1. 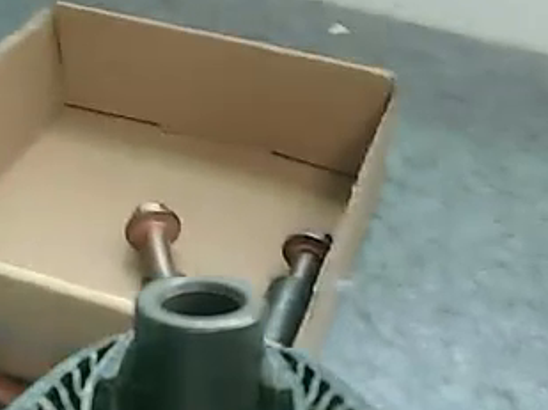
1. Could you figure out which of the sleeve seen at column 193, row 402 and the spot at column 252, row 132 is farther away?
the spot at column 252, row 132
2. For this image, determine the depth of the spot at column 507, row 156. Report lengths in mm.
~366 mm
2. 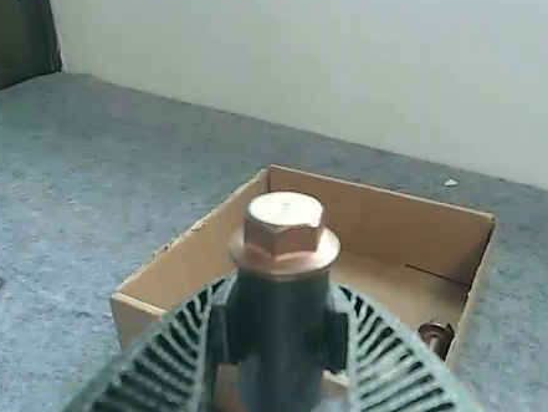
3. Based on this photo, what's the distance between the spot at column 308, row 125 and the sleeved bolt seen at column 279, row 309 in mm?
~466 mm
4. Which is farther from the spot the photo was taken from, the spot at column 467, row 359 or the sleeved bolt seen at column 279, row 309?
the spot at column 467, row 359
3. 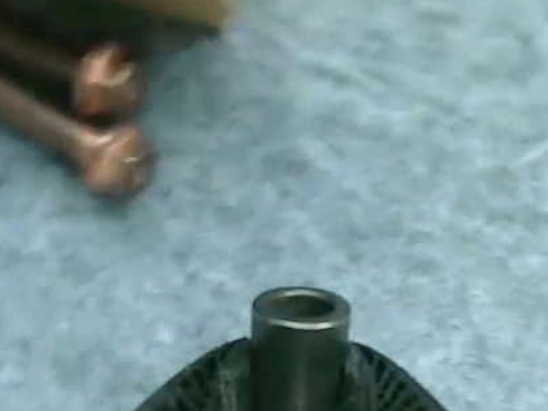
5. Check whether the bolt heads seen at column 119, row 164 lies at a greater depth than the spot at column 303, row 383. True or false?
true
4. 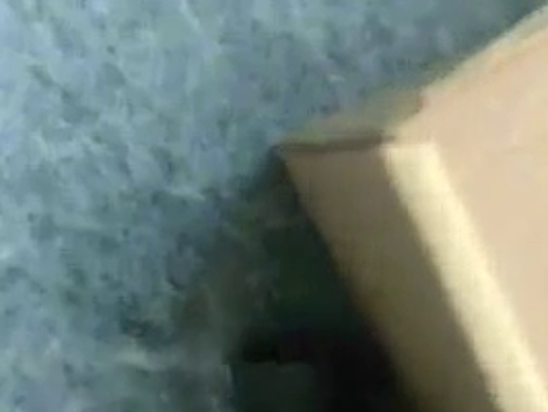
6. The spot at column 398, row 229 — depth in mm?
~88 mm
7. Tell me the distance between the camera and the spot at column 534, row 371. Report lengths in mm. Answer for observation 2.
~283 mm
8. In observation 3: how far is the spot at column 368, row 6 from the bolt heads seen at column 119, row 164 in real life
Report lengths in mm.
~74 mm
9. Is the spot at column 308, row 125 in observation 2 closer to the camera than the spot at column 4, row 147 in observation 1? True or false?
false
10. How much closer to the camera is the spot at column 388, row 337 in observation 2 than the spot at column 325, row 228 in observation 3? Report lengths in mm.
56 mm
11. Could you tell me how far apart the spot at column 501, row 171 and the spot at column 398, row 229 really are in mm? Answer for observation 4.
~47 mm
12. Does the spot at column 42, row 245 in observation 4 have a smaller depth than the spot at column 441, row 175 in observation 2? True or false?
true
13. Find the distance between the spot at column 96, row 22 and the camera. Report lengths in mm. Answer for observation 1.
~339 mm
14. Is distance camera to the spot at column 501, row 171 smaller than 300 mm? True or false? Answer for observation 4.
true
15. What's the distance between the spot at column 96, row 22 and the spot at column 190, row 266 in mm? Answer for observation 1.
~118 mm
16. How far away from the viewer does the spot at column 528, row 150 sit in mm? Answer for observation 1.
~372 mm
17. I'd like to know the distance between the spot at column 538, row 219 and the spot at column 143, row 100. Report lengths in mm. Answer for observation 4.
~57 mm
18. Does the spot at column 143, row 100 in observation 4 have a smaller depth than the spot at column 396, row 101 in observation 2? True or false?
true
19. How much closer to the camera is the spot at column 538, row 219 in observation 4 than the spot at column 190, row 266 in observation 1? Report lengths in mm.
166 mm
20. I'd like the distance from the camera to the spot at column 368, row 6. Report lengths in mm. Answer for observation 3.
~156 mm
